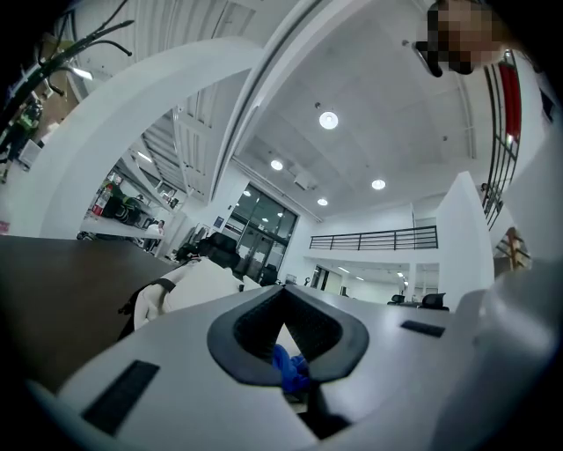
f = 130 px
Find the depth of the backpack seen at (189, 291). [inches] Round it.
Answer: 6 in, roughly.
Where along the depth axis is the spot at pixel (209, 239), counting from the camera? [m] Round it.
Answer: It's 1.42 m away.
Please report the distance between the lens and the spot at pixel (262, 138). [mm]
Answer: Estimated at 5417 mm.
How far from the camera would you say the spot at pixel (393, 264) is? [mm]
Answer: It's 3781 mm away.
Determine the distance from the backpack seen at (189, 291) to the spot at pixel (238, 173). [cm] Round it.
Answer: About 661 cm.
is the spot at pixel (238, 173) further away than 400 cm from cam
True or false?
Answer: true
